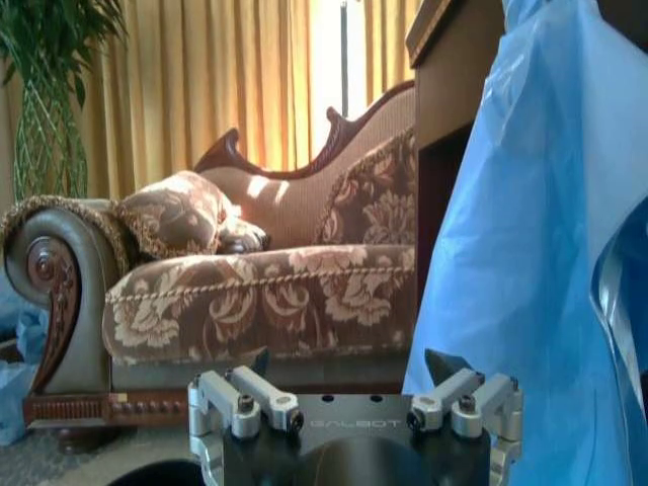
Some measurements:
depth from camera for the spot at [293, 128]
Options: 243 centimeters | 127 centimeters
243 centimeters

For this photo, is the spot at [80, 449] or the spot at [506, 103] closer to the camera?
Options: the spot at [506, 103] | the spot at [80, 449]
the spot at [506, 103]

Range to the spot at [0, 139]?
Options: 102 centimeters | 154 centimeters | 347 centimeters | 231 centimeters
231 centimeters

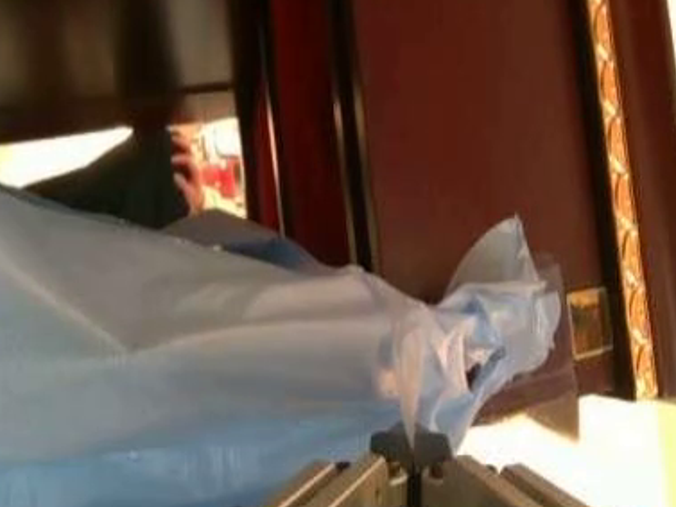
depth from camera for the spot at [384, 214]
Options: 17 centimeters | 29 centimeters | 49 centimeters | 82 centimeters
29 centimeters

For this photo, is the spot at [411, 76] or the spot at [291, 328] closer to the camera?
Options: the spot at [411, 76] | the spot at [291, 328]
the spot at [291, 328]

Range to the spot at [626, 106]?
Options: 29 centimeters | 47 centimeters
29 centimeters

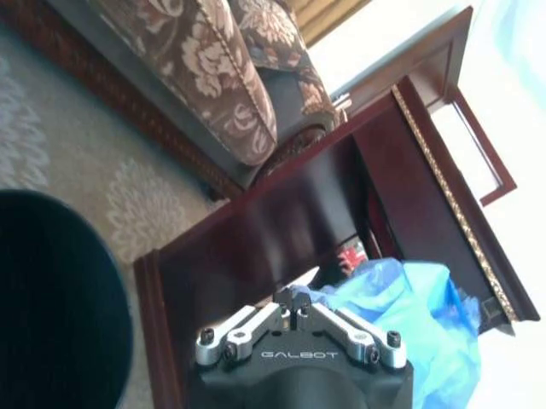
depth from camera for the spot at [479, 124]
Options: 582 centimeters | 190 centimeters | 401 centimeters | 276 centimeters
276 centimeters

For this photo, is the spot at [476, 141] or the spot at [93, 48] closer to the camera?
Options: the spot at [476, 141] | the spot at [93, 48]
the spot at [93, 48]

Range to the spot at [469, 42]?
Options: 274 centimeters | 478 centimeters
274 centimeters

